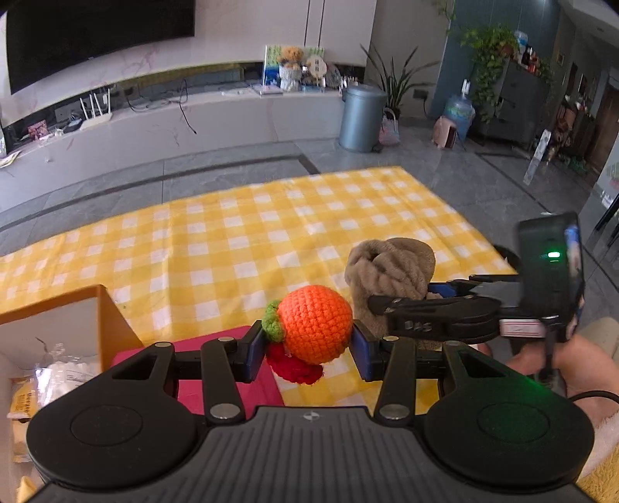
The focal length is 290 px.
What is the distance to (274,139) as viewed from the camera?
60.05 inches

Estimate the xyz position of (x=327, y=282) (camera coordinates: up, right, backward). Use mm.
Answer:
(-30, 23, -371)

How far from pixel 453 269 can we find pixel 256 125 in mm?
1350

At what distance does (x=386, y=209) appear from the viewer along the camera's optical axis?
50.0 centimetres

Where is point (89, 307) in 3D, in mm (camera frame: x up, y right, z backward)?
(-45, -203, -207)

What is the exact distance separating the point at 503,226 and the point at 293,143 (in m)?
1.226

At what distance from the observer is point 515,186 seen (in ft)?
5.333

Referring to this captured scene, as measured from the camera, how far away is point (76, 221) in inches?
38.03

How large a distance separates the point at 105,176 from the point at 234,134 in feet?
2.461

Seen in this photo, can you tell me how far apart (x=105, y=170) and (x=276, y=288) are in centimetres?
144.0

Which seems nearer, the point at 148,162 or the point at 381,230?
the point at 381,230

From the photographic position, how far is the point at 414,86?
72.19 inches

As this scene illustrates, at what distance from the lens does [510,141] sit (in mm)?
2302

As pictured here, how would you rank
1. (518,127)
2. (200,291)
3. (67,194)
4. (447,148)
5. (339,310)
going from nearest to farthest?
(339,310)
(200,291)
(67,194)
(447,148)
(518,127)

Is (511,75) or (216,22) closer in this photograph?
(216,22)

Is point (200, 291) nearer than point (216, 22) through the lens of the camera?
Yes

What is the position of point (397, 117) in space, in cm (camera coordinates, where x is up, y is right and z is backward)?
(94.1, 58.7, -170.6)

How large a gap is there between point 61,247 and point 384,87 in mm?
1957

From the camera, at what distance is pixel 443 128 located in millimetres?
1734

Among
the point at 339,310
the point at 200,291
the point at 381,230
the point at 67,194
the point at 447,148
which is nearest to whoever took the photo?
the point at 339,310

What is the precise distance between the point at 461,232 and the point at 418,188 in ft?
0.474

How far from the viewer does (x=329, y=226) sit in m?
0.450

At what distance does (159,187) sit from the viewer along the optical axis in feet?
3.815
